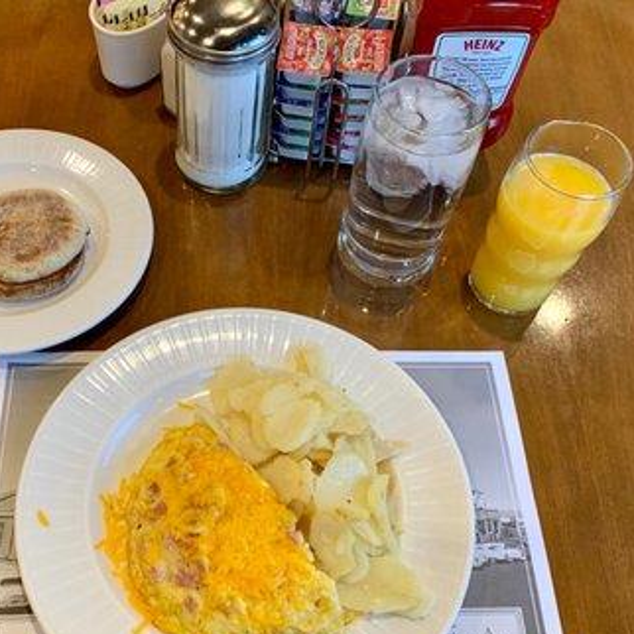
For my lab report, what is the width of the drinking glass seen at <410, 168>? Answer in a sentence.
Edge to edge, the drinking glass seen at <410, 168> spans 6.8 cm.
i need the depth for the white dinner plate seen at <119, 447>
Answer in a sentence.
In camera coordinates, the white dinner plate seen at <119, 447> has a depth of 65.2 cm.
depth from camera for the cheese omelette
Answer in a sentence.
Measured from the camera, the cheese omelette is 59.0 cm away.
